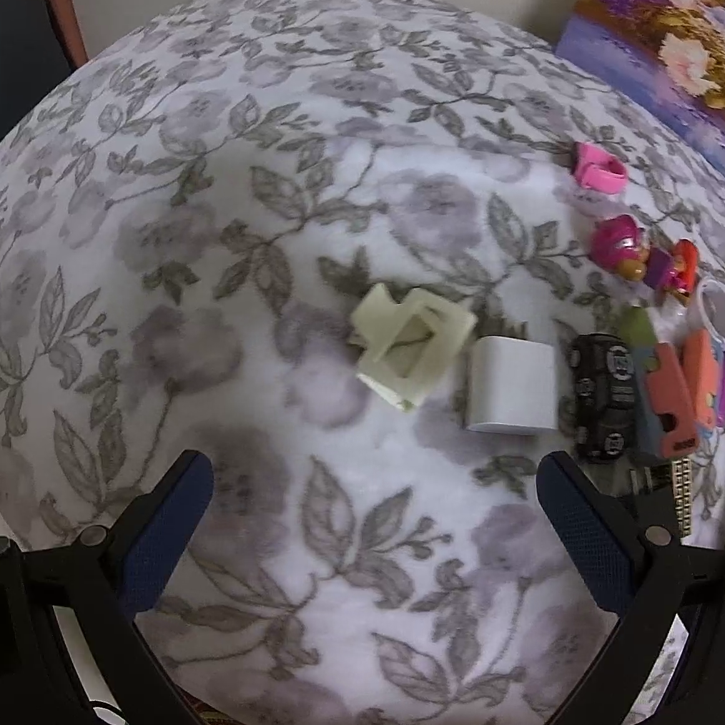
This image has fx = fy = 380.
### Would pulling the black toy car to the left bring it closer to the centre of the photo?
Yes.

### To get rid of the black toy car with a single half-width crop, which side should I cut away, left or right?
Right.

